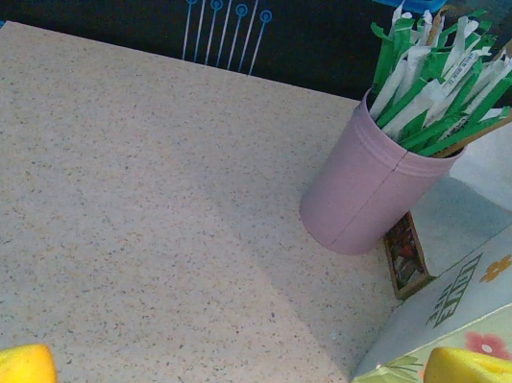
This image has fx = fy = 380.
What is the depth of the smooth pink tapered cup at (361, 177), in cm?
37.6
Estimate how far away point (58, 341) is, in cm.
30.9
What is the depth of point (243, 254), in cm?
40.1
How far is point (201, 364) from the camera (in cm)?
32.5
